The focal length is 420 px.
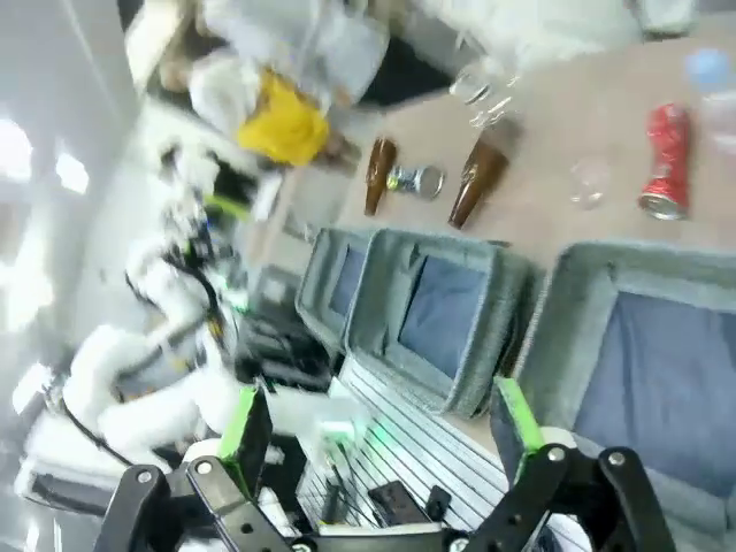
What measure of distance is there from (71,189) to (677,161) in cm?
456.2

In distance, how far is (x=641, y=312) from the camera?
369 mm

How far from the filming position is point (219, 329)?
2554 mm

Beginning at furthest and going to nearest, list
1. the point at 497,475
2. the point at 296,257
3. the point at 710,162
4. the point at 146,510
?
the point at 296,257, the point at 497,475, the point at 710,162, the point at 146,510

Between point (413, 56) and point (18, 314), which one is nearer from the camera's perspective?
point (413, 56)

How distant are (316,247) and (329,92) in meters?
0.601

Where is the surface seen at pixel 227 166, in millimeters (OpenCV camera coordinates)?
(-1893, -1579, 5233)

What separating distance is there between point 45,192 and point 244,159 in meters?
2.897

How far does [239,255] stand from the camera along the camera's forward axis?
9.408 ft

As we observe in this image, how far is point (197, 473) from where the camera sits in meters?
0.090

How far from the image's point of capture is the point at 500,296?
472 millimetres

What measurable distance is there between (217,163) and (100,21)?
2811 mm

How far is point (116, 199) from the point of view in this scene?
4.627 meters

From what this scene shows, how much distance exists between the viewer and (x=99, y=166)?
4.014m

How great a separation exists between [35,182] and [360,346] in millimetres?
3306

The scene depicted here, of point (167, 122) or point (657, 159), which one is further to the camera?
point (167, 122)

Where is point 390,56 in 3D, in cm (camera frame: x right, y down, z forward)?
(7.2, -73.6, 121.6)

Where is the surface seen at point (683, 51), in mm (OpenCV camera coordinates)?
(411, -304, 367)

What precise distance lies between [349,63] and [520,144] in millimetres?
812

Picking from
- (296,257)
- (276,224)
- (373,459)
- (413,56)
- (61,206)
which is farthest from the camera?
(61,206)

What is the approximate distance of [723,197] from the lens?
310mm

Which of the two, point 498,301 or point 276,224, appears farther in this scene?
point 276,224

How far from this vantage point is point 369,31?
1182 millimetres
